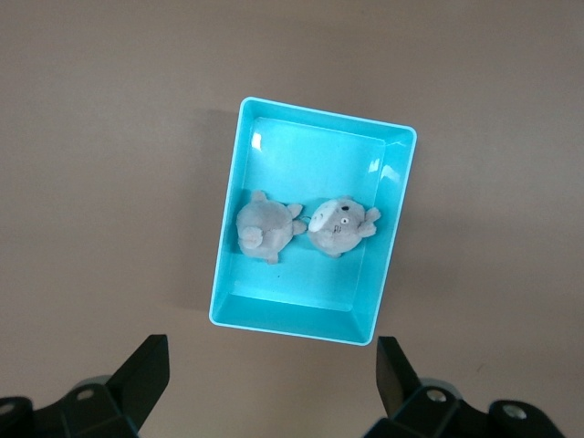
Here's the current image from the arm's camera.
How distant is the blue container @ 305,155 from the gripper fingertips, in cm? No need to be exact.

45

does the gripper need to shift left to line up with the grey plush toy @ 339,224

no

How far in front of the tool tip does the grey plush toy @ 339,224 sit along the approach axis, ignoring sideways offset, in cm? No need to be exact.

36

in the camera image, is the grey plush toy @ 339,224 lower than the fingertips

no

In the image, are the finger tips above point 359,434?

yes

